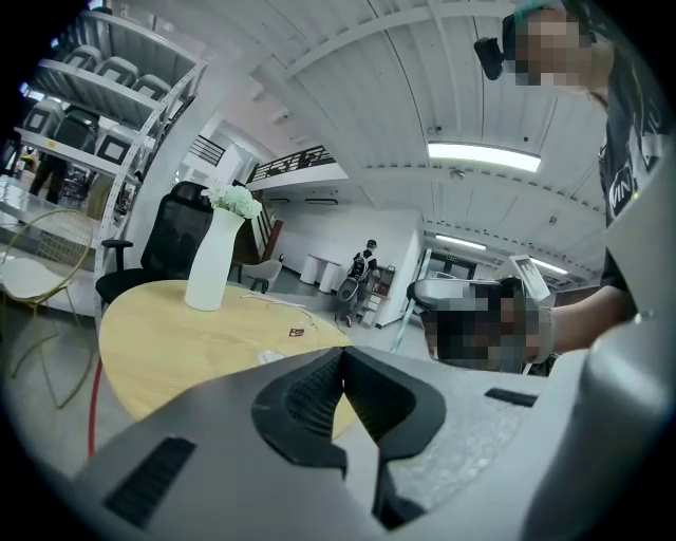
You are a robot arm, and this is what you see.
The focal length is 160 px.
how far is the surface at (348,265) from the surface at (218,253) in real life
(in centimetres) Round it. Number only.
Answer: 371
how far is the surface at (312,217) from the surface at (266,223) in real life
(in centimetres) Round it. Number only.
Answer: 139
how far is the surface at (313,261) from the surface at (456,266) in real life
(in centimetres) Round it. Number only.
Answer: 474
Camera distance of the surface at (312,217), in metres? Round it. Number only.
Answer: 4.82
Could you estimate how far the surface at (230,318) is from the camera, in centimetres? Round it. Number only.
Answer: 34
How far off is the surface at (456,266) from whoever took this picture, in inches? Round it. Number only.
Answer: 188
